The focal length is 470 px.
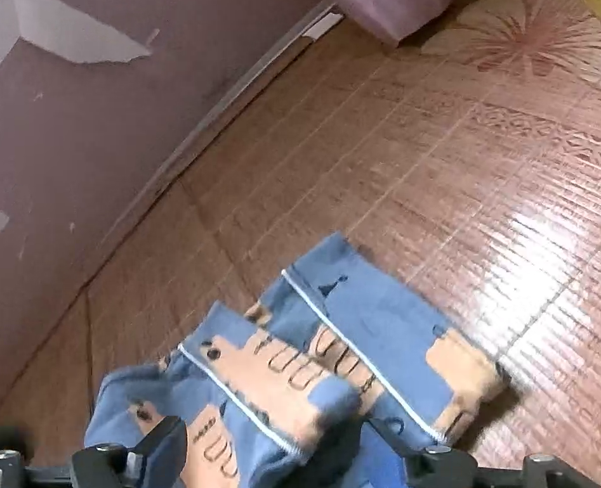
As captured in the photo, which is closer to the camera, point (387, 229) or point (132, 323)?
point (387, 229)

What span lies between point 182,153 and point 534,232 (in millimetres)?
430

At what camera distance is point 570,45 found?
243mm

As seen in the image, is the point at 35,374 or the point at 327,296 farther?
the point at 35,374

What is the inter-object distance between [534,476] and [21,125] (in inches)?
23.20

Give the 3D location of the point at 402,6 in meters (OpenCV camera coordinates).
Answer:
(0.083, -0.196, 0.348)

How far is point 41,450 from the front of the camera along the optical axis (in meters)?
0.355

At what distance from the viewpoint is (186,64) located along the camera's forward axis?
0.538 meters

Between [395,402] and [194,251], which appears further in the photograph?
[194,251]

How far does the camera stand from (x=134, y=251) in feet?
1.515

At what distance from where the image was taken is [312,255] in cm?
25.3

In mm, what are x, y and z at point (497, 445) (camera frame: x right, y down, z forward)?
(69, 67, 143)

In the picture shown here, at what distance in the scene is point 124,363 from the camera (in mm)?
346

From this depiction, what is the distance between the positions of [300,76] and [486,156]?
27.4cm

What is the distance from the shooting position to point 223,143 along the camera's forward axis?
1.559 feet

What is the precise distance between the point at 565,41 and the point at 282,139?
0.784 feet

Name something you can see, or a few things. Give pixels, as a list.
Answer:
- pants (300,373)

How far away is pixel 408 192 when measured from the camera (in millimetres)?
255
